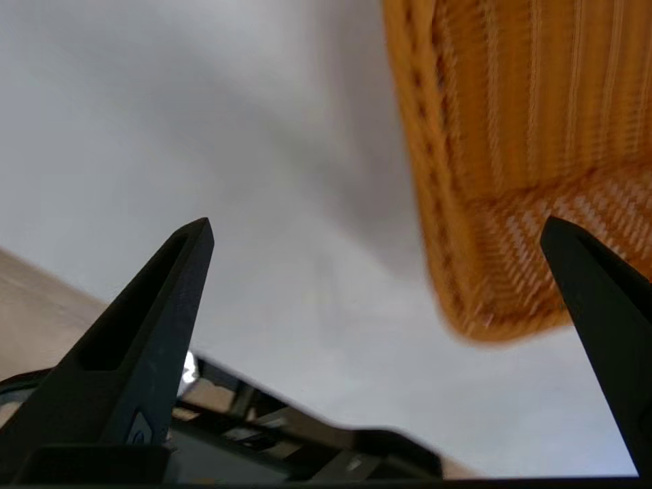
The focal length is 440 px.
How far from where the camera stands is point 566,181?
0.897ft

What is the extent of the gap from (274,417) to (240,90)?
0.250m

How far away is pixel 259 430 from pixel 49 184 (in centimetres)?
23.6

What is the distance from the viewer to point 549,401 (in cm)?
37.9

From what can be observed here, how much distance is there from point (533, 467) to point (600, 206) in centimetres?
29.8

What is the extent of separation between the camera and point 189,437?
32.8cm

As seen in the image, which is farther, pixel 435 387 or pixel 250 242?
pixel 435 387

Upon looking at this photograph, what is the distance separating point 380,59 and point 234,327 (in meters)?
0.189

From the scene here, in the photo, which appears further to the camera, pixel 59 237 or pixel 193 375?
pixel 193 375

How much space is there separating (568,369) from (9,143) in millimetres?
422

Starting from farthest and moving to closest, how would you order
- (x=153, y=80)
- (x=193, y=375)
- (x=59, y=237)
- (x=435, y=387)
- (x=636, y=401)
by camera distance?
(x=435, y=387) > (x=193, y=375) > (x=59, y=237) > (x=153, y=80) > (x=636, y=401)

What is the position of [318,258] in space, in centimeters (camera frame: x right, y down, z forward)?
(-0.4, 0.9, 28.0)

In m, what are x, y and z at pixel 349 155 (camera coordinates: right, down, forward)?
(0.014, -0.051, 0.252)

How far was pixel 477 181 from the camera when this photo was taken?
0.267 meters

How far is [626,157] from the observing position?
10.70 inches

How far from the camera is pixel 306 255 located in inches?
10.91

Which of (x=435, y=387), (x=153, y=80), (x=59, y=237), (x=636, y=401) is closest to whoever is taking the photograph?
(x=636, y=401)

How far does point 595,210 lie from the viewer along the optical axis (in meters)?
0.265

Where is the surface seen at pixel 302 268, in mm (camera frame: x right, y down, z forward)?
(-14, 15, 282)

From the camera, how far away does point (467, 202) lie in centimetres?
27.1

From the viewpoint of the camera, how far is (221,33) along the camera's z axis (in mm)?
216

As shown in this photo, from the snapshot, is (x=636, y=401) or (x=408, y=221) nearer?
(x=636, y=401)

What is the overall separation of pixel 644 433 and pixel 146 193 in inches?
9.43
